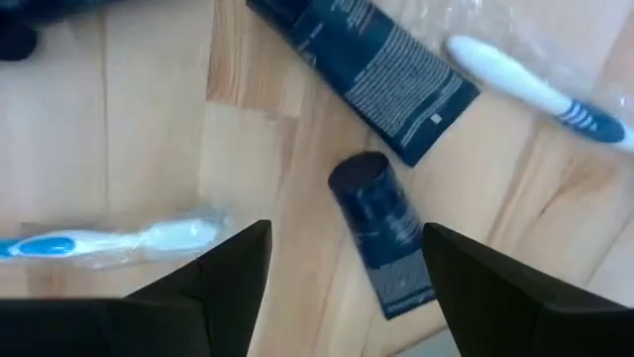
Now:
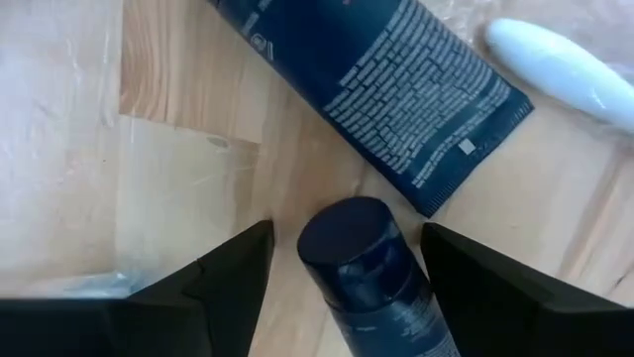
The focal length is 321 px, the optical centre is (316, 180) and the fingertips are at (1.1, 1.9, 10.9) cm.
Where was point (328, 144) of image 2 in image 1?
[345, 118]
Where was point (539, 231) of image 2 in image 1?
[487, 173]
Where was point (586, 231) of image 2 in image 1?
[520, 175]
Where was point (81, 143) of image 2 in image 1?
[179, 120]
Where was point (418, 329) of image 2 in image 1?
[404, 238]
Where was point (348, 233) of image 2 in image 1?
[359, 172]
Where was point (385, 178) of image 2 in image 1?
[383, 139]
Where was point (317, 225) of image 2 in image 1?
[342, 169]
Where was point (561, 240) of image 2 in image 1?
[503, 180]
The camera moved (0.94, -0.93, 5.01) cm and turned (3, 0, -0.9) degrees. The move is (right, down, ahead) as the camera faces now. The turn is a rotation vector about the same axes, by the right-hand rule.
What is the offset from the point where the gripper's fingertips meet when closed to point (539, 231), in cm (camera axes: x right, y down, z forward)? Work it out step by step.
Match in image 1: (487, 173)
Lens distortion: small
Without the rotation = (487, 173) rotated by (-3, 0, 0.9) degrees = (487, 192)
Shift in x = 487 − 539 = -52 px
Pixels from centre = 487 − 316 = 171 px
Depth = (focal length × move right − pixels from centre × move ahead) ÷ shift = (321 × 0.94 − 171 × 5.01) ÷ (-52) = (301.74 − 856.71) ÷ (-52) = -554.97 ÷ (-52) = 10.7 cm
Right of the camera = (x − centre x) × depth ÷ focal length = (539 − 316) × 10.7 ÷ 321 = 7.4 cm
Down from the camera = (y − centre y) × depth ÷ focal length = (231 − 180) × 10.7 ÷ 321 = 1.7 cm
Offset = (right, down, depth) − fingertips = (7.4, 1.7, 10.7) − (1.1, 1.9, 10.9) = (6.3, -0.2, -0.2) cm
If I closed now, would that point be between the fingertips? no
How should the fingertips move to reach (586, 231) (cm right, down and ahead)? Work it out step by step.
Match in image 1: (520, 175)
Lens distortion: small
Without the rotation = (520, 175) rotated by (-3, 0, 0.9) degrees = (520, 195)
Shift in x = 520 − 586 = -66 px
Pixels from centre = 520 − 316 = 204 px
Depth = (focal length × move right − pixels from centre × move ahead) ÷ shift = (321 × 0.94 − 204 × 5.01) ÷ (-66) = (301.74 − 1022.04) ÷ (-66) = -720.3 ÷ (-66) = 10.9 cm
Right of the camera = (x − centre x) × depth ÷ focal length = (586 − 316) × 10.9 ÷ 321 = 9.2 cm
Down from the camera = (y − centre y) × depth ÷ focal length = (231 − 180) × 10.9 ÷ 321 = 1.7 cm
Offset = (right, down, depth) − fingertips = (9.2, 1.7, 10.9) − (1.1, 1.9, 10.9) = (8.1, -0.2, 0.0) cm
If I closed now, would that point be between the fingertips? no
